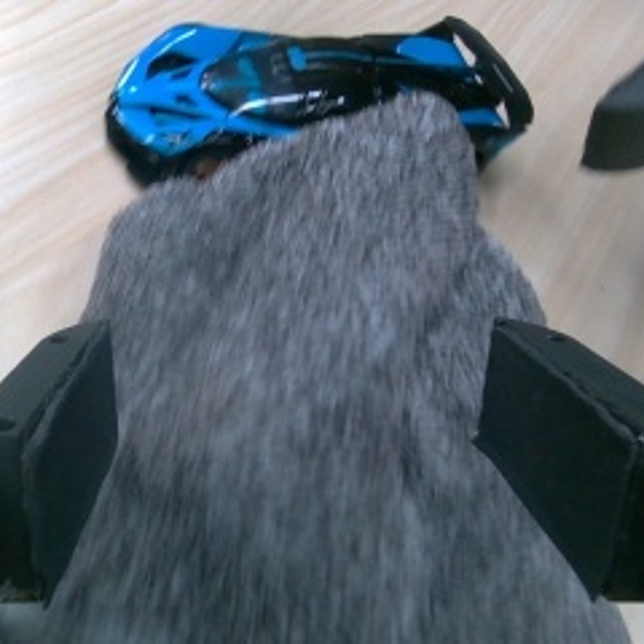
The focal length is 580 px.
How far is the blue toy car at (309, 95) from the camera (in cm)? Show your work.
Real span ≈ 15.4 cm
Opposite edges: (108, 106), (520, 85)
Apparent span = √((520 − 108)² + (106 − 85)²) = 413 px
Depth = focal length × real span ÷ apparent span = 580 × 15.4 ÷ 413 = 21.6 cm
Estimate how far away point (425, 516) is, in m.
0.115
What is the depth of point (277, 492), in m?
0.113
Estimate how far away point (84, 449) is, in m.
0.085
